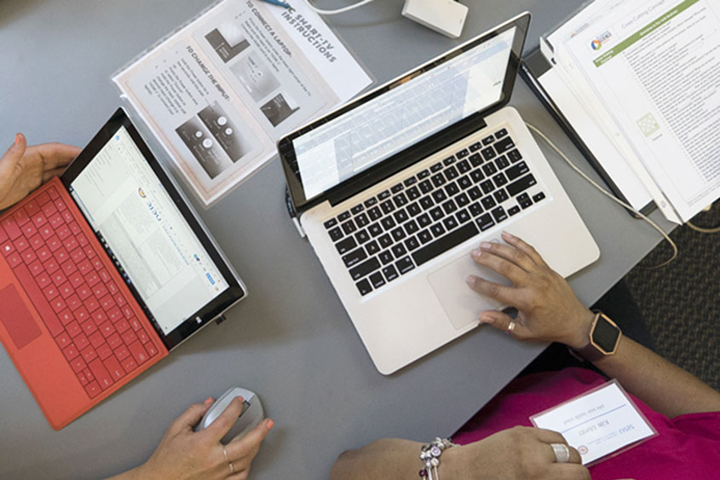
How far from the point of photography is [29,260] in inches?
33.9

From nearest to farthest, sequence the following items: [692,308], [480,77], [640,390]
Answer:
1. [480,77]
2. [640,390]
3. [692,308]

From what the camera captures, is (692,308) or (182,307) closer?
(182,307)

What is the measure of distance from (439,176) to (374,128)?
185 mm

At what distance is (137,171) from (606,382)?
800 mm

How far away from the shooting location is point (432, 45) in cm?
95

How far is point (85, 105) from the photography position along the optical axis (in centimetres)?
92

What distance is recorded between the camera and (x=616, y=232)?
2.97ft

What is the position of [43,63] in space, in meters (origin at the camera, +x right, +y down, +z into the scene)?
(-0.55, -0.31, 0.93)

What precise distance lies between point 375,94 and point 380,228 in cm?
26

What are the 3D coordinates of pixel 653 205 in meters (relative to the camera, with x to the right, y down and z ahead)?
(0.49, -0.06, 0.90)

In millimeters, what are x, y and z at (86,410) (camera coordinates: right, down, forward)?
(-429, 268, 842)

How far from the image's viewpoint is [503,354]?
867 mm

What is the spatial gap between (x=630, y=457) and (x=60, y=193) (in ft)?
3.31

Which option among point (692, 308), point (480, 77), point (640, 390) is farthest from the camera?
point (692, 308)

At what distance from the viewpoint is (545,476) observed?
62cm

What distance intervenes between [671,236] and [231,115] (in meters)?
1.33

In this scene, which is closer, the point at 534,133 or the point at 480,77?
the point at 480,77

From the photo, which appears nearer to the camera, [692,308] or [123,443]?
[123,443]

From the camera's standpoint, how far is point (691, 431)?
893mm

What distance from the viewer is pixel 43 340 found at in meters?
0.85

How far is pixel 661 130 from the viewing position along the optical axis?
91 cm

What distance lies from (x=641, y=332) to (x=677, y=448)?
31cm
